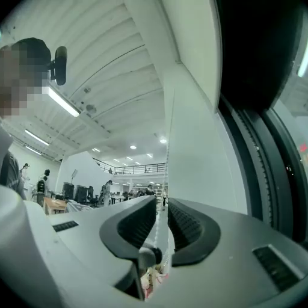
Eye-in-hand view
Input: Tell me the depth offset from point 83,150 to point 145,173. Report lengths in centimeters. A rough figure will do. Tell me briefly.
Output: About 128 cm.
Input: From where this photo was taken, how far away is point 117,99 in centimeters? A rough figure will do. Tell me briefly.
Output: Somewhere near 141 cm.
Input: Between point 215,150 and point 157,107, which is nearer the lens? Tell me briefly.
Output: Point 215,150, by the look of it.
Input: i need the depth for point 228,122
Report lengths in centimeters. A rough figure will do. Tell me briefly.
Output: Looks like 25 cm.
Input: Distance from point 83,150 to point 215,150 in centimeters? A rough figure will do. Tell me briefly.
Output: Approximately 370 cm.
Input: Can you tell how far point 204,180 is from the camera in centimeters? A rough figure will do. Tell me briefly.
Output: That's 25 cm.
